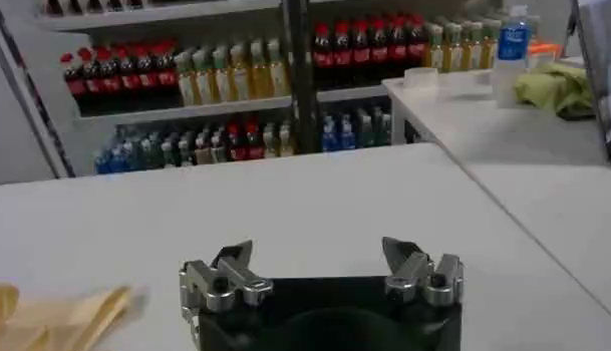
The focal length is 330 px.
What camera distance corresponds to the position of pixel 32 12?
47.46 inches

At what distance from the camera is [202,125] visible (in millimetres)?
1566

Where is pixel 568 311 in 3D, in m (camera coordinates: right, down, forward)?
(0.222, 0.115, 0.273)

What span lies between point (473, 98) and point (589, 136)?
0.303m

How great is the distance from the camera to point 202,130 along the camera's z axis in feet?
5.046

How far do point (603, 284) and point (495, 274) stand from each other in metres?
0.089

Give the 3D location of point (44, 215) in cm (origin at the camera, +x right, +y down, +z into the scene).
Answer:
(-40.1, 6.1, 51.1)

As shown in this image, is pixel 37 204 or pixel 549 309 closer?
pixel 549 309

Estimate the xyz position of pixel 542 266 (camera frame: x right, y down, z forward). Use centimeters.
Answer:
(23.4, 9.0, 32.0)

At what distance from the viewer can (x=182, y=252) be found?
397 mm

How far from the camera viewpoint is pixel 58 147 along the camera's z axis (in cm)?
127.9

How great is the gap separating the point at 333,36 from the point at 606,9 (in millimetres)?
870

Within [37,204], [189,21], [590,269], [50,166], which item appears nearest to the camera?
[590,269]

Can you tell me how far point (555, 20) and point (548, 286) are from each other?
1311 millimetres

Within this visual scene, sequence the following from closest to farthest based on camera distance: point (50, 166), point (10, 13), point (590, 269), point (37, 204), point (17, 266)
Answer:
point (590, 269)
point (17, 266)
point (37, 204)
point (10, 13)
point (50, 166)

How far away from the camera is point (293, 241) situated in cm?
39.6

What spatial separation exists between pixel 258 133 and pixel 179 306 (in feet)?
3.667

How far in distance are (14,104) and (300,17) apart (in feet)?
5.897

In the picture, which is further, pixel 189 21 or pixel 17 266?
pixel 189 21

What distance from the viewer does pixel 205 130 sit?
4.894ft

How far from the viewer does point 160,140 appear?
1.446m

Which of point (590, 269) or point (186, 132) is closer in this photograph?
point (590, 269)

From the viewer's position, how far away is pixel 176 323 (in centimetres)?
30.3
